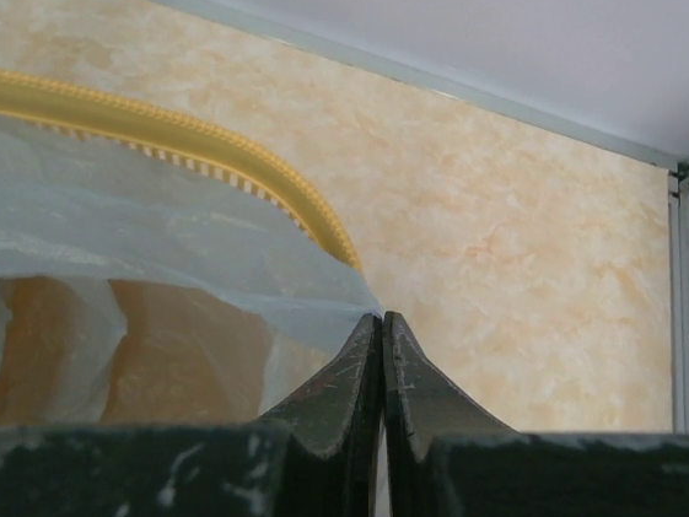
How far from the camera would you say the spot at <588, 321> is?
1. 53 centimeters 2. 38 centimeters
=> 1
How distant is the spot at <489, 506> from the spot at <101, 66>?
1. 27 centimeters 2. 58 centimeters 3. 12 centimeters
=> 2
Range to the spot at <445, 134>?
1. 114 centimeters 2. 228 centimeters 3. 29 centimeters 4. 57 centimeters
=> 4
Which is the far one, the spot at <443, 112> or the spot at <489, 506>?
1. the spot at <443, 112> 2. the spot at <489, 506>
=> 1
Give me the range from the camera to the spot at <447, 157>.
1. 56 centimeters 2. 192 centimeters 3. 354 centimeters 4. 104 centimeters
=> 1
At what distance from the camera does the spot at <101, 66> appear?
1. 126 centimeters 2. 52 centimeters 3. 81 centimeters 4. 195 centimeters
=> 2
What's the distance from my viewpoint to the spot at <652, 426>?
1. 51 centimeters 2. 166 centimeters 3. 76 centimeters 4. 112 centimeters
=> 1
